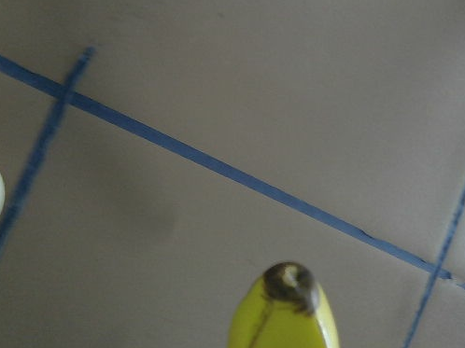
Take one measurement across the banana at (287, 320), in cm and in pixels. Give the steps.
Actual size ≈ 3.6 cm
Edges: (232, 320), (333, 320)
Apparent size = 333 - 232 = 101 px
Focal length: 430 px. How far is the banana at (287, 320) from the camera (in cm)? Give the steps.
Depth = focal length · actual size / apparent size = 430 · 3.6 / 101 = 15.3 cm
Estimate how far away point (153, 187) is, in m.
0.341
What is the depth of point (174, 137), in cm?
34.3
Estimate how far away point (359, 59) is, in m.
0.402
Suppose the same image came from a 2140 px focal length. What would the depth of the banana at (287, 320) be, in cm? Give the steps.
Depth = focal length · actual size / apparent size = 2140 · 3.6 / 101 = 76.3 cm
